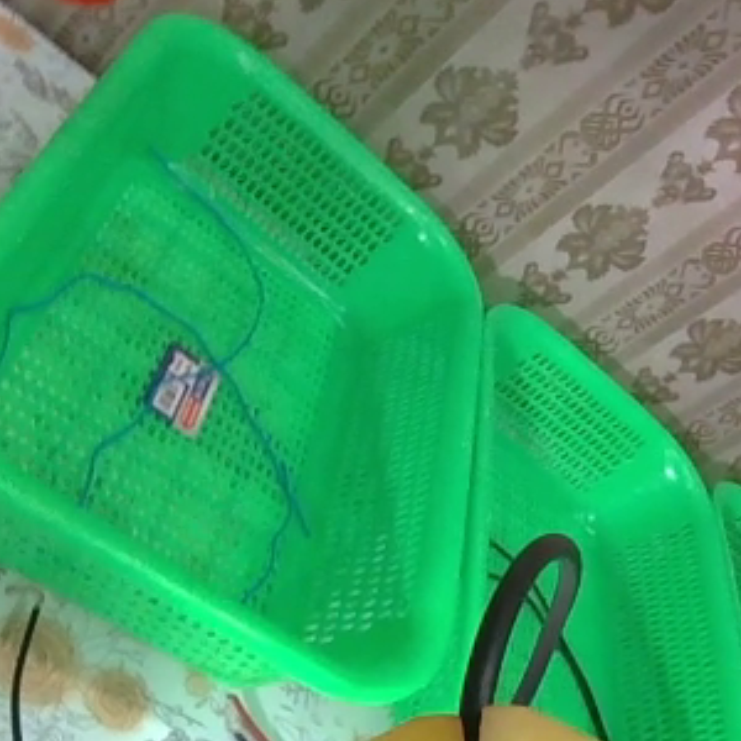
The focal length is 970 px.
Query: If the image were rotated 180 degrees, which side would the small tag at pixel (184, 391) be on, left or right?
(A) right (B) left
Result: A
Query: Could the gripper sweep through the whole right half of the photo and hit the small tag at pixel (184, 391)?
(A) no (B) yes
Result: A
